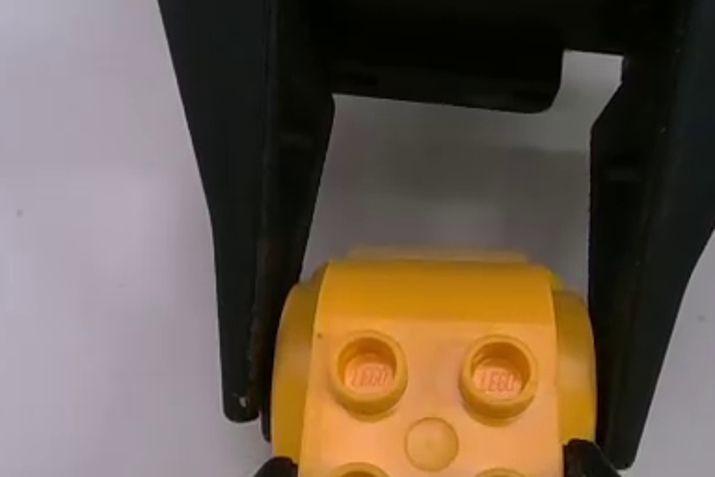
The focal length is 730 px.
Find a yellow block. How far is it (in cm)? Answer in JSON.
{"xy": [436, 377], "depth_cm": 9.3}
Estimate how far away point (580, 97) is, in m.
0.194
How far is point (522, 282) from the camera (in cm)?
10.3
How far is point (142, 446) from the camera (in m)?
0.146
